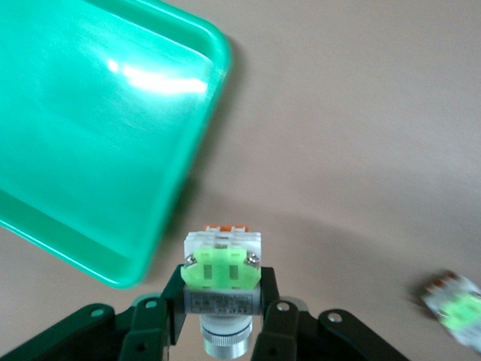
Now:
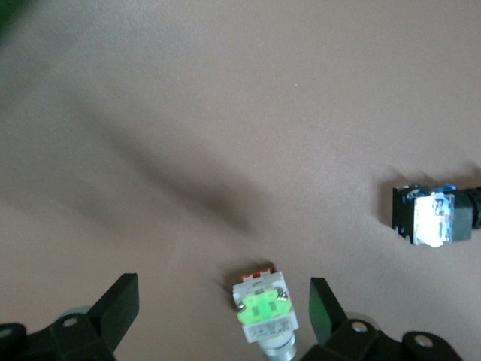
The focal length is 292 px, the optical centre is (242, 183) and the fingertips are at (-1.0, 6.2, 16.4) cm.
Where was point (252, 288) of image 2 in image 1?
[446, 297]
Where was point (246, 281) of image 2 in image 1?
[435, 292]
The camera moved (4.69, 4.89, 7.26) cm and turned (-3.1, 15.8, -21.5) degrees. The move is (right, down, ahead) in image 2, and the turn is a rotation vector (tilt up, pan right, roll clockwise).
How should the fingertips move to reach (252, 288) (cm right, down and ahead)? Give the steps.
Match in image 1: (446, 297)
Lens distortion: small
With the camera's turn undone = (446, 297) rotated by (3.1, -15.8, 21.5) degrees = (299, 311)
Shift in x = 299 - 252 = 47 px
Pixels from centre = 299 - 242 = 57 px
Depth = (focal length × move right - pixels from centre × move ahead) / shift = (292 × 4.69 - 57 × 7.26) / 47 = (1369.48 - 413.82) / 47 = 955.66 / 47 = 20.3 cm
Right of the camera = (x - centre x) × depth / focal length = (252 - 242) × 20.3 / 292 = 0.7 cm
Down from the camera = (y - centre y) × depth / focal length = (288 - 183) × 20.3 / 292 = 7.3 cm
Offset = (right, down, depth) - fingertips = (0.7, 7.3, 20.3) - (-1.0, 6.2, 16.4) = (1.7, 1.1, 3.9) cm
If I closed now, would that point be between the fingertips? no
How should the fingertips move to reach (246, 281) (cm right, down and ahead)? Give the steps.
Match in image 1: (435, 292)
Lens distortion: small
With the camera's turn undone = (435, 292) rotated by (3.1, -15.8, 21.5) degrees = (292, 305)
Shift in x = 292 - 246 = 46 px
Pixels from centre = 292 - 242 = 50 px
Depth = (focal length × move right - pixels from centre × move ahead) / shift = (292 × 4.69 - 50 × 7.26) / 46 = (1369.48 - 363) / 46 = 1006.48 / 46 = 21.9 cm
Right of the camera = (x - centre x) × depth / focal length = (246 - 242) × 21.9 / 292 = 0.3 cm
Down from the camera = (y - centre y) × depth / focal length = (281 - 183) × 21.9 / 292 = 7.3 cm
Offset = (right, down, depth) - fingertips = (0.3, 7.3, 21.9) - (-1.0, 6.2, 16.4) = (1.3, 1.1, 5.5) cm
If I closed now, would that point be between the fingertips? no
